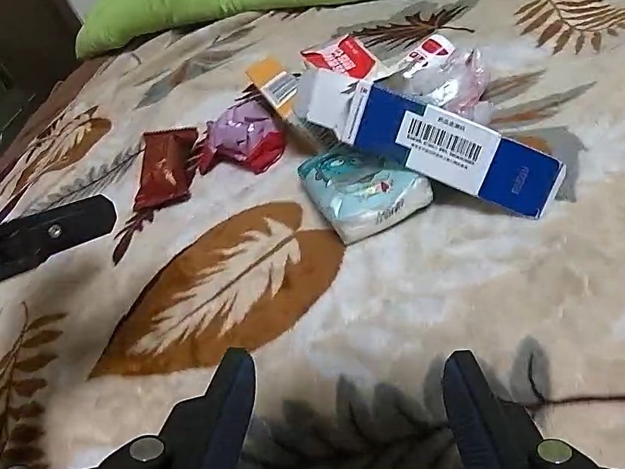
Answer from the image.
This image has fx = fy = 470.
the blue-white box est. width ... 1.3 in
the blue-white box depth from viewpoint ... 8.6 in
